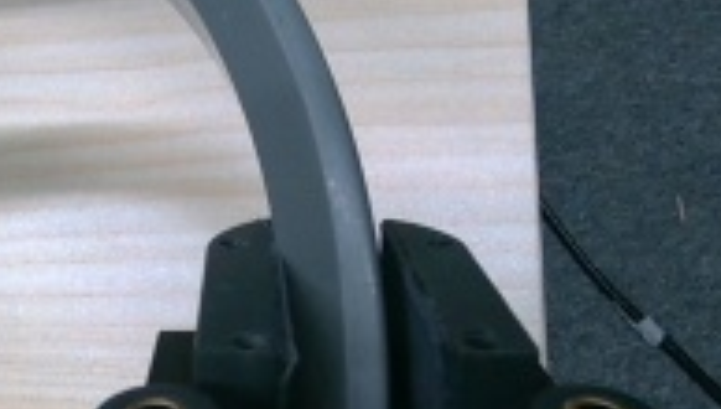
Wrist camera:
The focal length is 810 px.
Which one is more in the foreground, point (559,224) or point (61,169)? point (61,169)
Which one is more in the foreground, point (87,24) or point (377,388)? point (377,388)
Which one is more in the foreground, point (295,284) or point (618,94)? point (295,284)
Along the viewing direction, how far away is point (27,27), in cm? 22.9 cm
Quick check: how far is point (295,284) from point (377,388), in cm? 1.5 cm
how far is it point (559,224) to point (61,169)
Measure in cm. 72.9 cm
